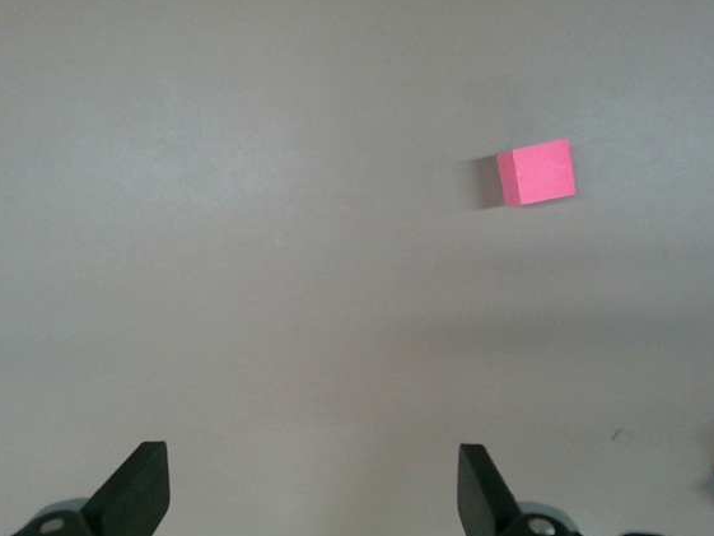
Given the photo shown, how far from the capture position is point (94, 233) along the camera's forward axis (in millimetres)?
601

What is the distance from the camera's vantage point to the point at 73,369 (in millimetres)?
625

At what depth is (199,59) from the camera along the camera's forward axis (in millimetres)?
573

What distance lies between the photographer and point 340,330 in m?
0.62

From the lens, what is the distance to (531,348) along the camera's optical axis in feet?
2.03

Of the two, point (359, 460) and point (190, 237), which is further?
point (359, 460)

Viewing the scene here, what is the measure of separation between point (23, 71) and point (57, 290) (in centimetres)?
26.3

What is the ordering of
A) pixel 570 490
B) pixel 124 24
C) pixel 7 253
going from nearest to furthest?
pixel 124 24 → pixel 7 253 → pixel 570 490

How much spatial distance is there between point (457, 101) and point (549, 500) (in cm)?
52.4

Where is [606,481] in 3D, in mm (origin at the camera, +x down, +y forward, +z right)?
(281, 642, 327)

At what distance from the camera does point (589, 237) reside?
1.964 feet

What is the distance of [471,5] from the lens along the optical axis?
22.23 inches

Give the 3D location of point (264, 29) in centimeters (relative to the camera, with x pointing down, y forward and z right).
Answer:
(-27.2, 56.9, -10.7)

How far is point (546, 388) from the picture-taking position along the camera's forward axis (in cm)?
62.5

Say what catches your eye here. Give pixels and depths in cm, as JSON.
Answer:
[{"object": "red cube", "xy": [537, 173], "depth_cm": 53.2}]

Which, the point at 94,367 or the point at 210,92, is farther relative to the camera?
the point at 94,367

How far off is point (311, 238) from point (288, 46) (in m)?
0.22

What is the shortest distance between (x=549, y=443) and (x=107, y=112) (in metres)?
0.69
